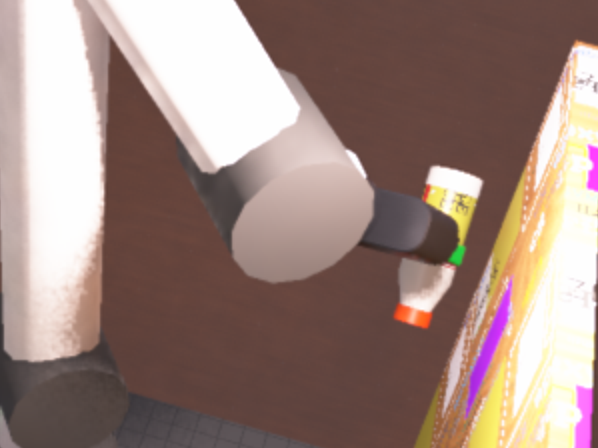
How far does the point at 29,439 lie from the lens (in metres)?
1.10

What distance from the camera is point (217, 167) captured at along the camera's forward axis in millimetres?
918

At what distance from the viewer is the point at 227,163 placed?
0.91m

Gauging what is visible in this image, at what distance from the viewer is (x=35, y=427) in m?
1.09

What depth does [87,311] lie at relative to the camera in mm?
1066

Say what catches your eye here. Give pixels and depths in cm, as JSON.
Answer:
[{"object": "bottle", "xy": [427, 279], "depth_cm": 120.5}]
